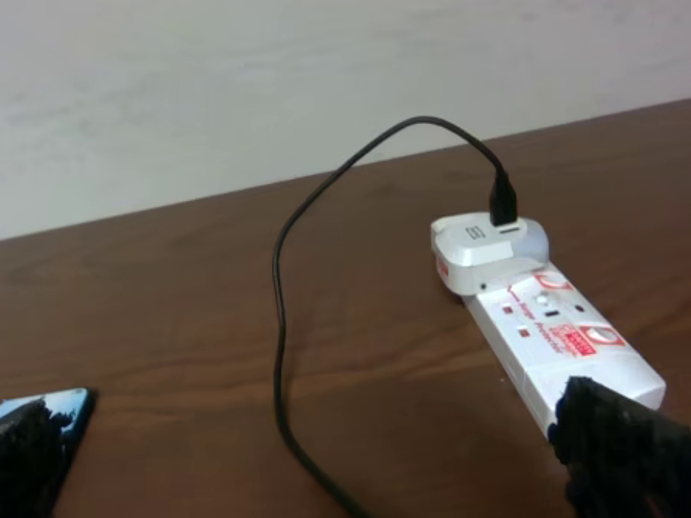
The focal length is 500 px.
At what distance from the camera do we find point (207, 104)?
55.0 cm

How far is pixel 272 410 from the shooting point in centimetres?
31.4

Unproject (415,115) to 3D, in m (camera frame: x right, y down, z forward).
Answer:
(0.080, -0.168, 0.598)

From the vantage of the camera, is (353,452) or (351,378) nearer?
(353,452)

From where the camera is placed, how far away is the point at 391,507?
0.830ft

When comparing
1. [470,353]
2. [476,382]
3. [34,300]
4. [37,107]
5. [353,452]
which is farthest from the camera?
[37,107]

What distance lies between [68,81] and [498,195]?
46.1 centimetres

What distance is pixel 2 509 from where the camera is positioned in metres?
0.07

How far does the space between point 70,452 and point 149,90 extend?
38.8cm

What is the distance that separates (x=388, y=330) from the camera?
0.36 metres

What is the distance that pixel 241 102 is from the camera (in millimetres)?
556

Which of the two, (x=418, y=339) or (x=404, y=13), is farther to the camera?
(x=404, y=13)

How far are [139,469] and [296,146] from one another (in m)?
0.41

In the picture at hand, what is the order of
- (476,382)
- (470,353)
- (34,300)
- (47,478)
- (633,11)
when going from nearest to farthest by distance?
(47,478), (476,382), (470,353), (34,300), (633,11)

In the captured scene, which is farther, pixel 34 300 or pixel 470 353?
pixel 34 300

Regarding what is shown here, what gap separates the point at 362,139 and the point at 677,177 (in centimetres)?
31.2

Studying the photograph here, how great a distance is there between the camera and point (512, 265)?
13.30 inches

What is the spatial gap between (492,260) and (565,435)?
244 mm

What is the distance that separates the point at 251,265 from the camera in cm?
46.2

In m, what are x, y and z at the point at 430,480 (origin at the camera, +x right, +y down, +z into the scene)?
(0.043, 0.113, 0.263)

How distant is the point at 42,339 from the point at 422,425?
0.33 meters

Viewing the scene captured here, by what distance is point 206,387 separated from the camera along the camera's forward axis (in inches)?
13.30

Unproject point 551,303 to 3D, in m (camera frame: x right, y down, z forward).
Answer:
(0.127, 0.028, 0.328)
